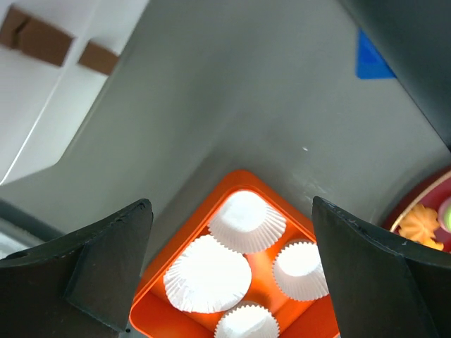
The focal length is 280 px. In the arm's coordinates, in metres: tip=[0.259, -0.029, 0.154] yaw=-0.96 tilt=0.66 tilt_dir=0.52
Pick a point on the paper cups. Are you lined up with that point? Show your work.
Paper cups: at (243, 264)
Where the gripper would land if lowered straight down: (222, 159)
Offset right in the picture ≈ 0.020 m
Offset up in the picture ≈ -0.112 m
Picture right, in the arm's axes = (cos(yaw), sin(yaw)) = (cos(-0.96), sin(-0.96)) = (0.574, -0.819)
Picture up, in the arm's axes = (-sin(yaw), cos(yaw)) = (0.819, 0.574)
Move = offset right · picture right + offset up · picture up = 0.020 · (0.574, -0.819) + (-0.112) · (0.819, 0.574) = (-0.080, -0.081) m
Goal = tip + move = (0.259, -0.029) + (-0.080, -0.081) = (0.179, -0.110) m
Length of the move = √((-0.080)² + (-0.081)²) = 0.114 m
Lined up (within 0.02 m)? 0.114 ≥ 0.02, so no
